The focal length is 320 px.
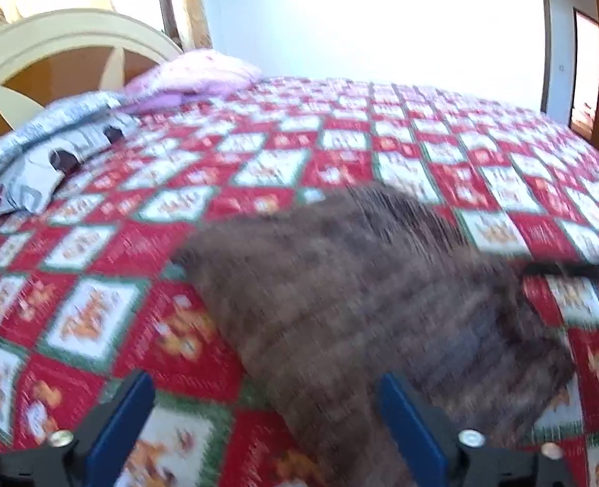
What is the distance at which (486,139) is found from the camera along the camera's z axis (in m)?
0.60

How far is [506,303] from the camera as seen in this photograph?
0.19 metres

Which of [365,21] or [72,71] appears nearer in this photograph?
[72,71]

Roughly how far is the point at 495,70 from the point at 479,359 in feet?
8.30

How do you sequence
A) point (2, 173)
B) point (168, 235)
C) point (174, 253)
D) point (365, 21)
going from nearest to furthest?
1. point (174, 253)
2. point (168, 235)
3. point (2, 173)
4. point (365, 21)

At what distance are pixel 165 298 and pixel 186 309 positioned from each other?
2.5 centimetres

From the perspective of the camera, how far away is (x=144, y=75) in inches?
41.56

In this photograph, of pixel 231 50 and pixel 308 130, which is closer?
pixel 308 130

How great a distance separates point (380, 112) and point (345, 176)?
440 millimetres

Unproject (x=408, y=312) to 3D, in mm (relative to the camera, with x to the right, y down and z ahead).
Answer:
(69, 41, 187)

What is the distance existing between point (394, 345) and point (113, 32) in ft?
4.82

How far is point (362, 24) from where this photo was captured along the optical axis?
1815 millimetres

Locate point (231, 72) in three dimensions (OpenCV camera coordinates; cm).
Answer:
(-25.0, -70.2, 113.9)

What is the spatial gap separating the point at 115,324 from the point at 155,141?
569mm

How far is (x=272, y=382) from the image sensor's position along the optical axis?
15.2cm

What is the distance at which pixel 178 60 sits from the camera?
1.12 meters

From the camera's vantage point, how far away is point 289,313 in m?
0.17

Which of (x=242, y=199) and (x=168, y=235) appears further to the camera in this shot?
(x=242, y=199)

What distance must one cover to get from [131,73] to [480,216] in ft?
4.66

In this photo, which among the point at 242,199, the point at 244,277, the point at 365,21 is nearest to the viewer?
the point at 244,277

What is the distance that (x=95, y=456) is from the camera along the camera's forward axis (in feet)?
0.17

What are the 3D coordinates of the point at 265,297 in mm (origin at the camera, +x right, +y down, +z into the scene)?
(-20, 31, 183)

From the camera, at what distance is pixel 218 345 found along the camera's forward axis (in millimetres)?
198
